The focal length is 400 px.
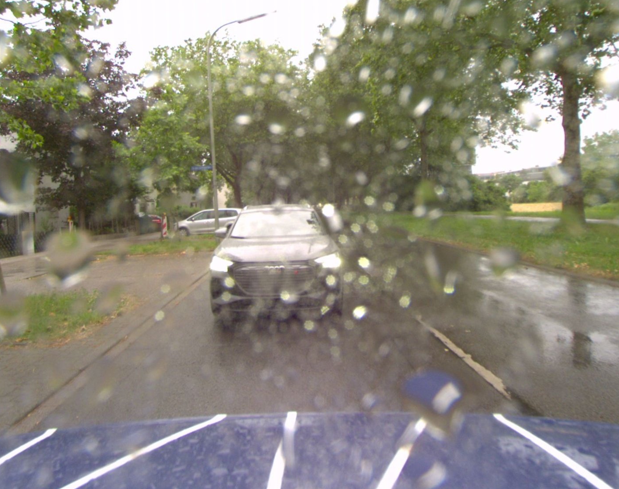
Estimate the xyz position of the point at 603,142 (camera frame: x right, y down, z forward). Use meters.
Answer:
(51.08, -18.09, 71.18)

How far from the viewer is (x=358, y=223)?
33.5 m

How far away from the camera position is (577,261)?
9.35 meters

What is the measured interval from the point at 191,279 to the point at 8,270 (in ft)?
23.2

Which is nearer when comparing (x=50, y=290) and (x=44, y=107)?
(x=44, y=107)

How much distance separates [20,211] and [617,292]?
2752 centimetres

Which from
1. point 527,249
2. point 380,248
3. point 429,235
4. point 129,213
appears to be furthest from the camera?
point 129,213

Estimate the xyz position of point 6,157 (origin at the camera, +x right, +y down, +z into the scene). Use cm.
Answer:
(-1599, -457, 2012)

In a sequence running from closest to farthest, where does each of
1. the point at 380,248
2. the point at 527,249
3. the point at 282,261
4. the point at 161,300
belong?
the point at 282,261, the point at 161,300, the point at 527,249, the point at 380,248

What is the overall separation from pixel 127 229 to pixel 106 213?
3.36 m

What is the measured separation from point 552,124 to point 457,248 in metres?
9.17

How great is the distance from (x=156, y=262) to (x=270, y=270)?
30.9 feet

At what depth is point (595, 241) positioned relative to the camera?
1137 centimetres

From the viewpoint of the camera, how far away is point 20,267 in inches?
501

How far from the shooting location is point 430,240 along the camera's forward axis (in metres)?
16.5

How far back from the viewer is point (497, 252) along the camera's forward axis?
1163 centimetres

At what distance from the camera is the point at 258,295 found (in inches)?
195

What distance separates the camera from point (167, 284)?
9.17 m

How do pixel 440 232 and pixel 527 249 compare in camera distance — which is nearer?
pixel 527 249

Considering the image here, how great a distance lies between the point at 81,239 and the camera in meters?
21.9

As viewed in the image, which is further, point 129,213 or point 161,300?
point 129,213

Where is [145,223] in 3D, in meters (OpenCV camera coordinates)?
(-12.57, -1.66, 29.92)

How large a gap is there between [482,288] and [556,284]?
1.90m
